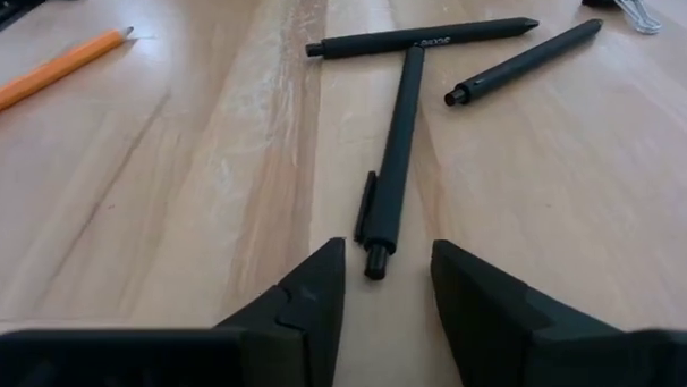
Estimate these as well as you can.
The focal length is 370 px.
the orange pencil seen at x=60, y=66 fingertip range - 7 inches
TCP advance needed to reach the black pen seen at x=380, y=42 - 4 inches
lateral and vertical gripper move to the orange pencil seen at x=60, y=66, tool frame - left: 6 inches, then up: 2 inches
